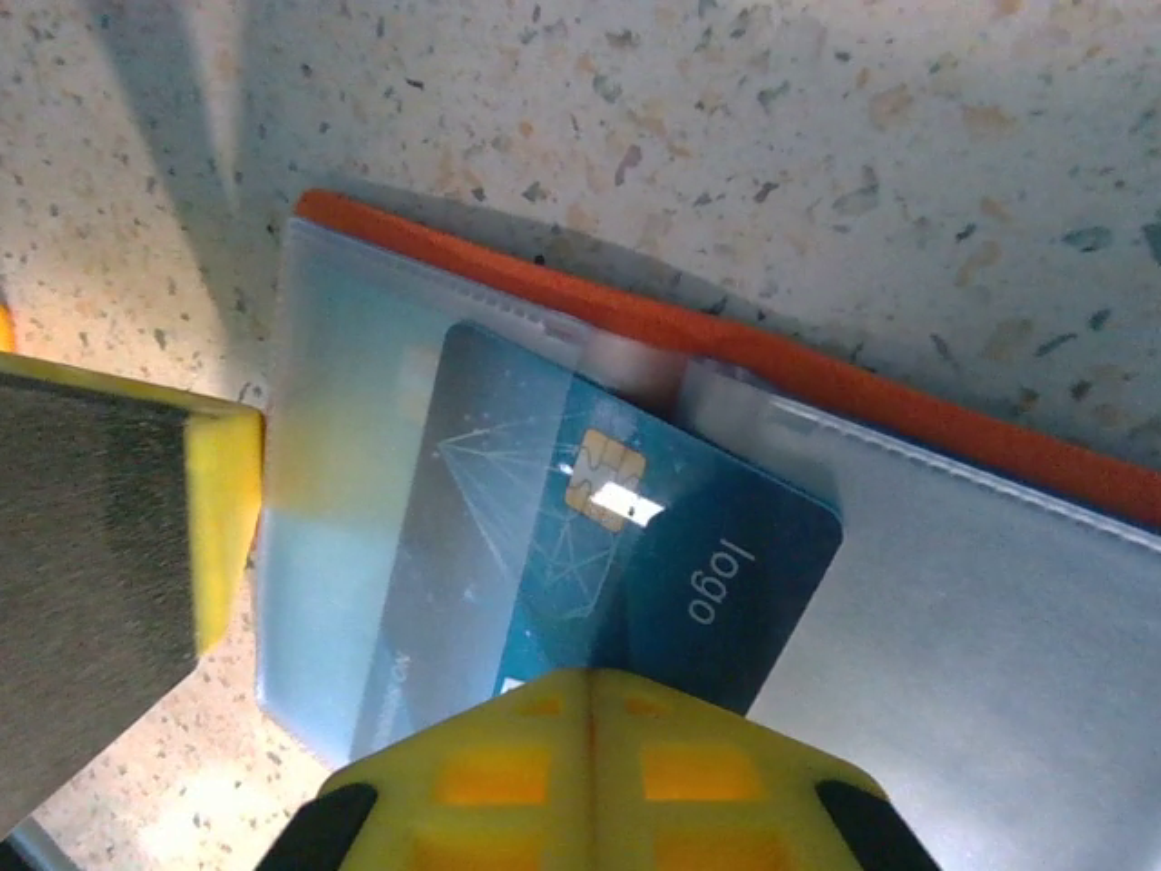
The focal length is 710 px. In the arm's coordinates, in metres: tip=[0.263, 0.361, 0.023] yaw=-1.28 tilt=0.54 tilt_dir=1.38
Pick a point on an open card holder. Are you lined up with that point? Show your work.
Open card holder: pixel (962, 617)
Going straight down, the gripper lands at: (632, 664)
Gap right in the picture: about 0.041 m
Gap up in the picture: about 0.020 m
Picture right, in the arm's axes = (cos(yaw), sin(yaw)) = (cos(-1.28), sin(-1.28)) = (0.287, -0.958)
Picture up, in the arm's axes = (-sin(yaw), cos(yaw)) = (0.958, 0.287)
Move = gap right * picture right + gap up * picture up = 0.041 * (0.287, -0.958) + 0.020 * (0.958, 0.287) = (0.031, -0.034) m
Target = tip + move = (0.263, 0.361) + (0.031, -0.034) = (0.294, 0.327) m
Distance to move = sqrt(0.031^2 + (-0.034)^2) = 0.046 m
Lined up (within 0.02 m)? 0.046 >= 0.02, so no
